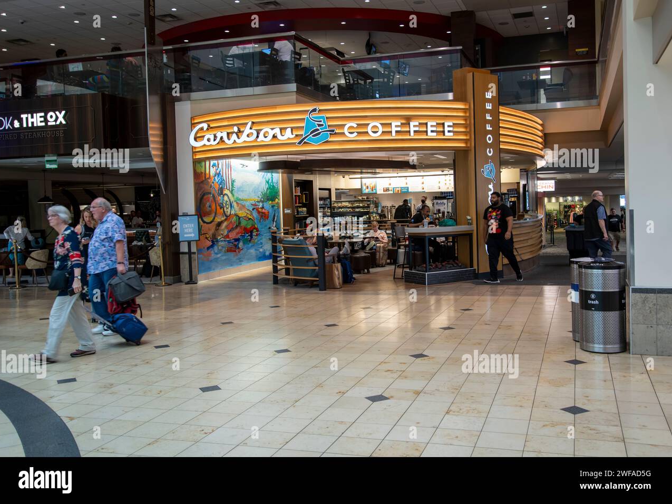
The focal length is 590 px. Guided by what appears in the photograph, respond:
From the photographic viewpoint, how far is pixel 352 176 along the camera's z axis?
19.7m

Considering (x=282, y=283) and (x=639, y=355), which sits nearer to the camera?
(x=639, y=355)

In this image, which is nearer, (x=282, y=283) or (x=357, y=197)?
(x=282, y=283)

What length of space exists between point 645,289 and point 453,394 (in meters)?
2.14

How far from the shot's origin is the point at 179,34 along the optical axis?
16.8 m

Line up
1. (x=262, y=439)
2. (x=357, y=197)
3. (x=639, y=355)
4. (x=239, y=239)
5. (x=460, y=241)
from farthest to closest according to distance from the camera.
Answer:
1. (x=357, y=197)
2. (x=239, y=239)
3. (x=460, y=241)
4. (x=639, y=355)
5. (x=262, y=439)

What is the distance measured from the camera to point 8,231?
1263 cm

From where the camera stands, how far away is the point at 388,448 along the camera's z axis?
134 inches

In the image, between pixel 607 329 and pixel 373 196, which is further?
pixel 373 196

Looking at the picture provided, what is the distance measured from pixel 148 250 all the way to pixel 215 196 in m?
1.73

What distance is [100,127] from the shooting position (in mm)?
11318

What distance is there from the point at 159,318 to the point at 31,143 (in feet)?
19.9

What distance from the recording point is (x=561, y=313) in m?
7.30

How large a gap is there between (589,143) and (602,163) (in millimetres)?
5704

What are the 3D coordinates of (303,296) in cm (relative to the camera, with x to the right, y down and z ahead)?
(-53, 73, 969)

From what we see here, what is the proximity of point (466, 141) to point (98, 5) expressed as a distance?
31.7 feet

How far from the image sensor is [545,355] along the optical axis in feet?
17.6

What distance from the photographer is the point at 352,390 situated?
15.0 ft

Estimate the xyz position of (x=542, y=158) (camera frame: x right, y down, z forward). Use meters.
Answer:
(4.86, -2.20, 13.93)

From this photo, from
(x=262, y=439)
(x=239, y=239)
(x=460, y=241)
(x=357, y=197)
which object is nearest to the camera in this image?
(x=262, y=439)

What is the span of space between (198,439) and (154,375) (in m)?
1.76

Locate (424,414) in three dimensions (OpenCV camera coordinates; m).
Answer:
(0.60, 1.09, 3.98)

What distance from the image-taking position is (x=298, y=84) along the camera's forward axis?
11.1 m
